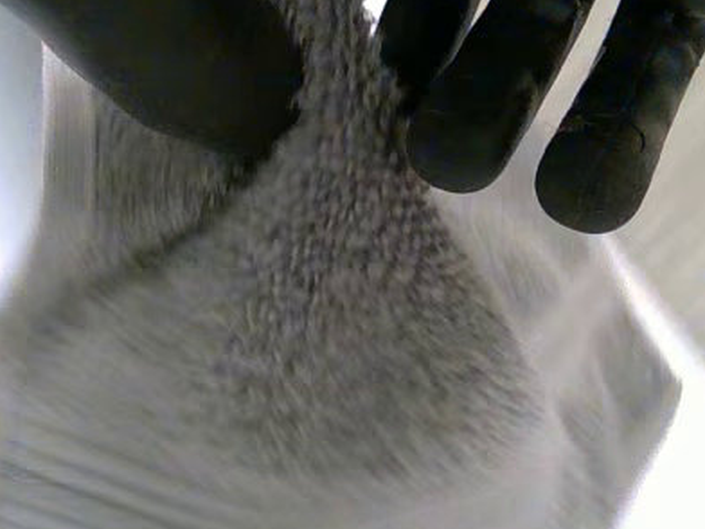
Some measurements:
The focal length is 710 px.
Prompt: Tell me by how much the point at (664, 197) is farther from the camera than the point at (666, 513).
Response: 12.6 centimetres

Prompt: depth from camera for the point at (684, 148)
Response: 56.7 centimetres

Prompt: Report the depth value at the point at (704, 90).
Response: 55.3 centimetres

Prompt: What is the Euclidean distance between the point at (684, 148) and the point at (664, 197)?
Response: 4.2 centimetres

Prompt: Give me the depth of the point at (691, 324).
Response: 57.5 centimetres

